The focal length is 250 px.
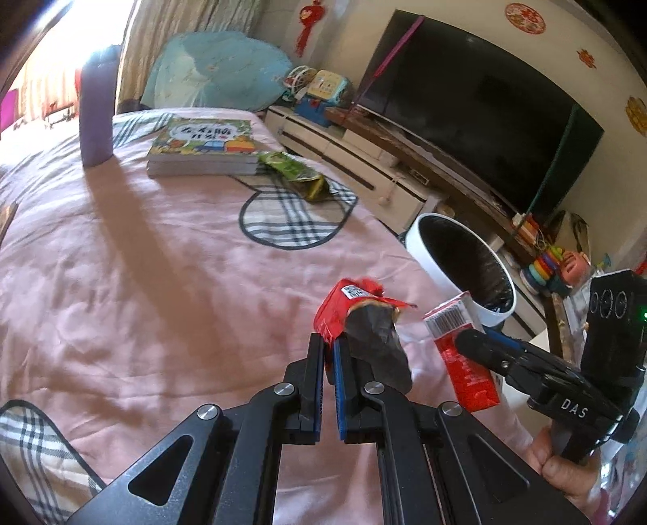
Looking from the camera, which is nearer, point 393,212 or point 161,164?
point 161,164

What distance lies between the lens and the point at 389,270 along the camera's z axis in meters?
0.287

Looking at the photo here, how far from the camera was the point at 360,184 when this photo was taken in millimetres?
1154

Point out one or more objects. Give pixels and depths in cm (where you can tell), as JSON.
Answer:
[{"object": "pink bedsheet", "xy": [142, 282], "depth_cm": 18.4}, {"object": "crinkly red snack wrapper", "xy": [351, 304]}]

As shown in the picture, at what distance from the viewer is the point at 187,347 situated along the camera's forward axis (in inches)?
6.51

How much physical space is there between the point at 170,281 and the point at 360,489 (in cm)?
22.8

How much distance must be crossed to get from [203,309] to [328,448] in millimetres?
145

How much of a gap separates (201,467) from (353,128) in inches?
52.51

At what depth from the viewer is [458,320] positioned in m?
0.176

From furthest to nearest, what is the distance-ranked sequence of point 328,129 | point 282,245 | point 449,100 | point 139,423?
1. point 328,129
2. point 449,100
3. point 282,245
4. point 139,423

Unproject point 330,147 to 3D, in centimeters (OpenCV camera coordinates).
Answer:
(4.0, -64.5, 121.7)

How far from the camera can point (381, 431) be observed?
0.063 meters

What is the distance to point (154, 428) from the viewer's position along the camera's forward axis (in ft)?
0.377

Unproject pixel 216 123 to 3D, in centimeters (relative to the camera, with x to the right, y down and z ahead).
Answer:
(-19.8, -27.5, 38.6)

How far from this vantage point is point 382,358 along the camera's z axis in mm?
120

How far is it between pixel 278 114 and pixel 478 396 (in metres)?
1.605

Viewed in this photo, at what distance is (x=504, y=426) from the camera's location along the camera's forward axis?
0.602 feet

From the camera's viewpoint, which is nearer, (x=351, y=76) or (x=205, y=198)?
(x=205, y=198)
